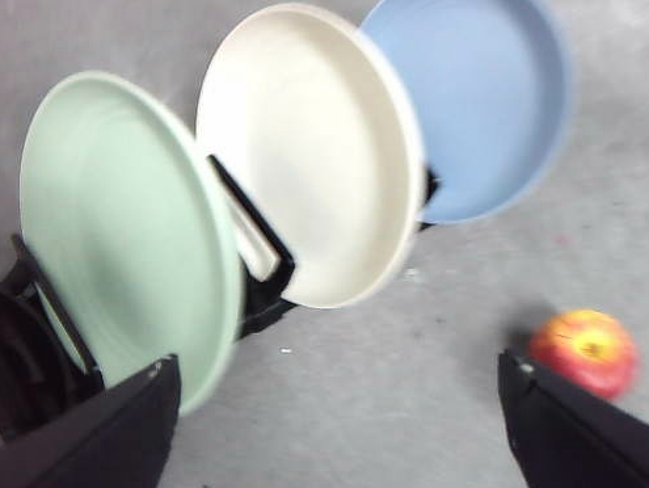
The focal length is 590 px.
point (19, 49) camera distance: 53.1 cm
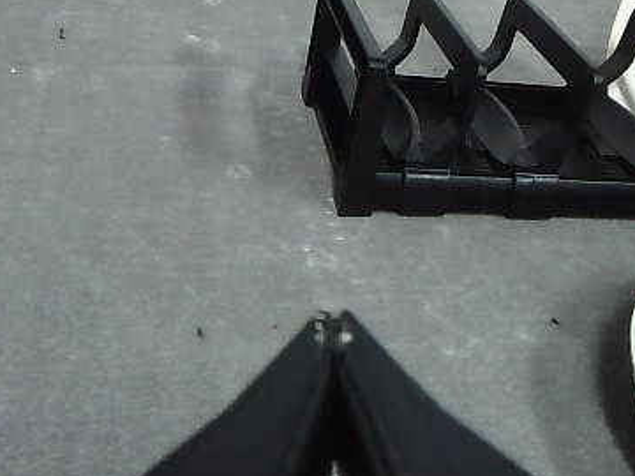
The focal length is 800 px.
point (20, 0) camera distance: 48.7 cm
